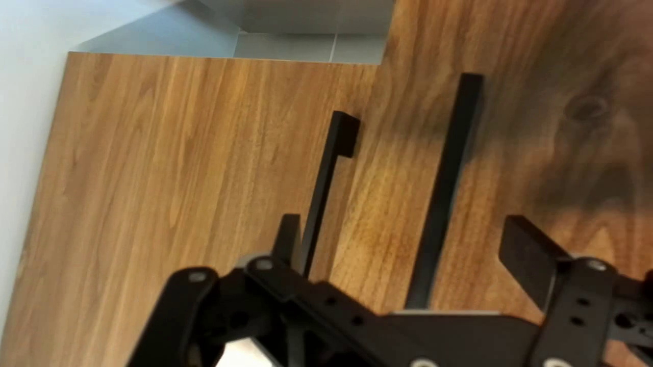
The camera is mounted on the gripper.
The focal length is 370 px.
Looking at this photo, what's the depth of point (496, 318)? Answer: 9.4 cm.
Can you tell how far point (337, 22) is from the camera? Answer: 67.9 cm.
So which is further, point (312, 253) or point (84, 224)? Answer: Point (84, 224).
distance from camera to point (179, 110)? Answer: 44.4 cm.
distance from camera to point (540, 288)? Answer: 13.0 cm.
Checking: how far is point (200, 129) from my camera right now? Answer: 42.2 cm.
So how far is point (312, 253) from point (179, 110)? Answer: 26.2 cm.
